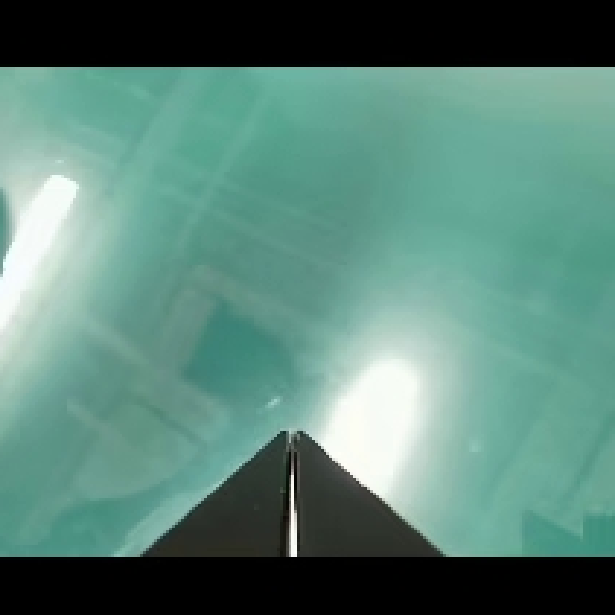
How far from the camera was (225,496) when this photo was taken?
0.126 m

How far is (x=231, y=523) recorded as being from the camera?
0.113m

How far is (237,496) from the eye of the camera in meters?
0.125

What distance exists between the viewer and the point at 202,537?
0.107m

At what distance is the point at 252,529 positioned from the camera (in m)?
0.111
